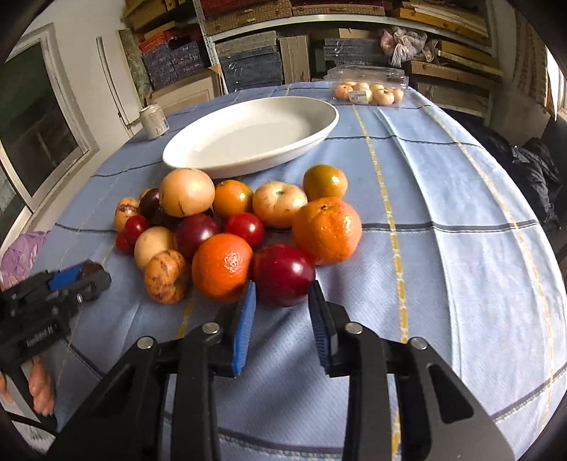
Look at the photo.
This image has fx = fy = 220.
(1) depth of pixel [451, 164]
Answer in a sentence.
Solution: The z-distance from the camera to pixel [451, 164] is 0.205 m.
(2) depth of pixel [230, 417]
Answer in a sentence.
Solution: The z-distance from the camera to pixel [230, 417] is 0.094 m.
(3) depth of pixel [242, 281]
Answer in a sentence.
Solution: The z-distance from the camera to pixel [242, 281] is 0.127 m.
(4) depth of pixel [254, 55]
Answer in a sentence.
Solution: The z-distance from the camera to pixel [254, 55] is 1.018 m.
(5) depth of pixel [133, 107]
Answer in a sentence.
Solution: The z-distance from the camera to pixel [133, 107] is 1.150 m.
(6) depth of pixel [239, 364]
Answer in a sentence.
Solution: The z-distance from the camera to pixel [239, 364] is 0.068 m.
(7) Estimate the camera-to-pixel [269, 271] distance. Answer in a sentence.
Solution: Seen from the camera, pixel [269, 271] lies at a depth of 0.123 m.
